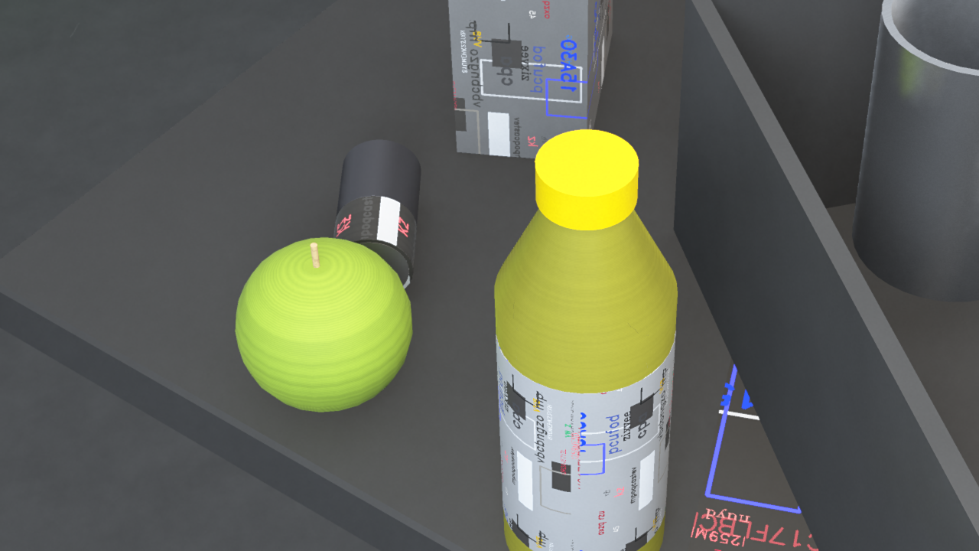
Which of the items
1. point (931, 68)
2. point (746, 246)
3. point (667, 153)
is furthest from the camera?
point (667, 153)

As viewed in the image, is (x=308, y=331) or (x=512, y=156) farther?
(x=512, y=156)

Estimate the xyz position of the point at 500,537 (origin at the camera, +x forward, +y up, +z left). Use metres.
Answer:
(0.644, -0.093, -0.004)

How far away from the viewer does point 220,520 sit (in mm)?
1682

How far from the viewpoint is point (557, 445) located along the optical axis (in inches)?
22.63

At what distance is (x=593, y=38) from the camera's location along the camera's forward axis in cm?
76.7

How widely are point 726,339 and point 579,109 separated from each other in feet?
0.41

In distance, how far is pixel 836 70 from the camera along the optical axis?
70.6cm

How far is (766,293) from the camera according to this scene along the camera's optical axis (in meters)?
0.64

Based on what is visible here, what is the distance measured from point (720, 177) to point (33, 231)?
142.8 centimetres

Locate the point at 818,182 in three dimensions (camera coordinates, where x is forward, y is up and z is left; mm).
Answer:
(746, 38, -135)

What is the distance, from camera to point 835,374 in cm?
58.2

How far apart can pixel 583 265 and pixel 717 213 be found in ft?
0.53

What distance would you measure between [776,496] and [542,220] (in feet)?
0.56

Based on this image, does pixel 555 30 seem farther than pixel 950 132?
Yes

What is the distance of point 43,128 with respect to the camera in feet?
6.90

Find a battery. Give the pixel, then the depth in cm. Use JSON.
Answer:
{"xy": [381, 203], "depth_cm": 72.5}

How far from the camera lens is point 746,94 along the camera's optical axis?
0.63 metres
